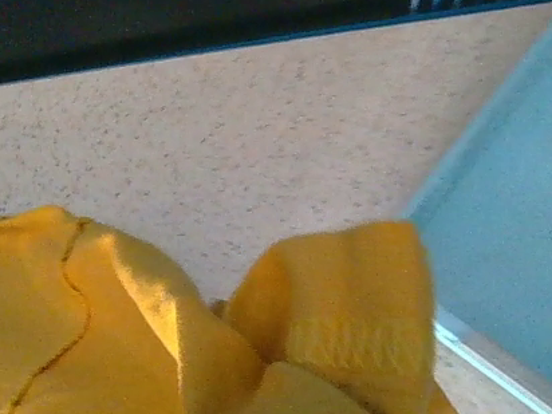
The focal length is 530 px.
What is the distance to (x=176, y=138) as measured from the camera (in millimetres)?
429

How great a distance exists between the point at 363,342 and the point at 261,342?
0.074 ft

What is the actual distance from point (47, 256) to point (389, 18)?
15.18 inches

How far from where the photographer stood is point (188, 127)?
0.431 metres

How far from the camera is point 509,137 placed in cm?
40.0

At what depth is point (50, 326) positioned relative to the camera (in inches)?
6.43

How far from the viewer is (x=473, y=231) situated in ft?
1.229

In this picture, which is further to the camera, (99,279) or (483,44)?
(483,44)

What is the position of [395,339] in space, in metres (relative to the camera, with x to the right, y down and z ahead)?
(0.019, 0.021, 0.083)

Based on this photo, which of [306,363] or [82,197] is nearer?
[306,363]

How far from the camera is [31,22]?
421mm

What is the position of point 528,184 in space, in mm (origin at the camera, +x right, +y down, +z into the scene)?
(180, -16, 385)

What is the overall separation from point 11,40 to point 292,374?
0.449 meters

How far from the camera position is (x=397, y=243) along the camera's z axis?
0.301 feet

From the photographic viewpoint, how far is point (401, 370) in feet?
0.265

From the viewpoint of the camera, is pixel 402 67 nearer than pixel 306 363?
No

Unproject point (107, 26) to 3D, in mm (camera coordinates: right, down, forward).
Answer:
(-139, -148, 436)

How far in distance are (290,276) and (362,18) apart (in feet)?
1.361

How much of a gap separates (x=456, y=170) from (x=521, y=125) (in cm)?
8.9

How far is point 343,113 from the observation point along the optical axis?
0.426 m

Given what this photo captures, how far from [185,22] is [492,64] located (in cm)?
25.0

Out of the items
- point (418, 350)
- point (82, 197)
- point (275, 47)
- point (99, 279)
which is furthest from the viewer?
point (275, 47)

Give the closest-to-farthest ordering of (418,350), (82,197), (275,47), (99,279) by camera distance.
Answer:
(418,350)
(99,279)
(82,197)
(275,47)
